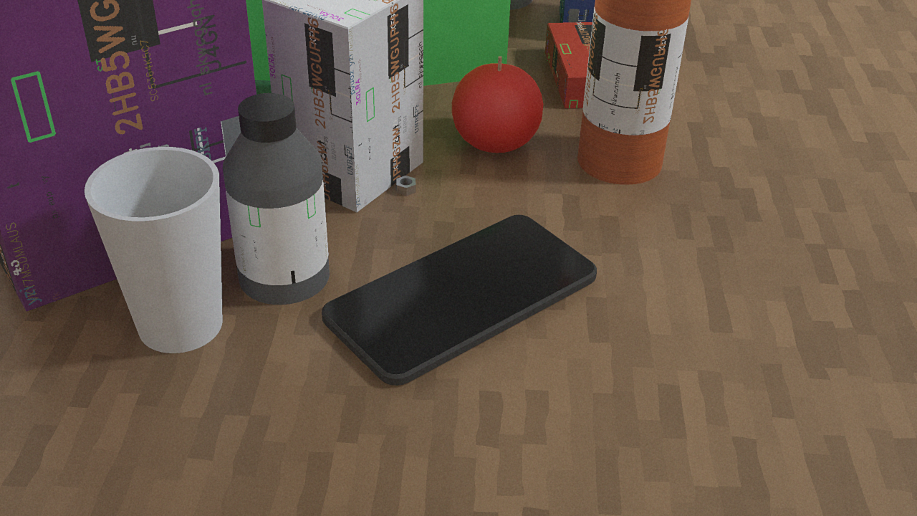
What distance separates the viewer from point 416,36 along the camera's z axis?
2.148 feet

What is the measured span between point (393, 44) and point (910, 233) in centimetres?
35.7

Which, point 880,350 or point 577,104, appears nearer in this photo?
point 880,350

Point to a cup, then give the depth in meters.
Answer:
(163, 247), 0.513 meters

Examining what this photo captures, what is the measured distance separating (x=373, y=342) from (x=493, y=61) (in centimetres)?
32.7

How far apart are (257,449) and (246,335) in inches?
3.38

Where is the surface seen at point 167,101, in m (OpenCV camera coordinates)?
(-0.162, -0.087, 0.571)

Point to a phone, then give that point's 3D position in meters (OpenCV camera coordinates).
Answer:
(456, 298), at (-0.001, 0.024, 0.597)

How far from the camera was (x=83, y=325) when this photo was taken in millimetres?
584

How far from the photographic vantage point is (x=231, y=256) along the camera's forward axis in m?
0.635

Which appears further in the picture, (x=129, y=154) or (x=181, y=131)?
(x=181, y=131)

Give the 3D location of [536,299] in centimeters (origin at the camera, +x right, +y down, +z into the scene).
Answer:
(4.5, 2.4, 59.8)

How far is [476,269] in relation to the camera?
61.9 centimetres

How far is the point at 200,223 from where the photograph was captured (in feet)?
1.700

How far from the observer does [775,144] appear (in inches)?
29.62

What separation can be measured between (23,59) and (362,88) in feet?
0.641

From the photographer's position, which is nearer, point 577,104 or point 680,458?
point 680,458

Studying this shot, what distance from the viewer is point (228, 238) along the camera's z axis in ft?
2.125

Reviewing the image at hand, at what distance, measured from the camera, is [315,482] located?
500mm
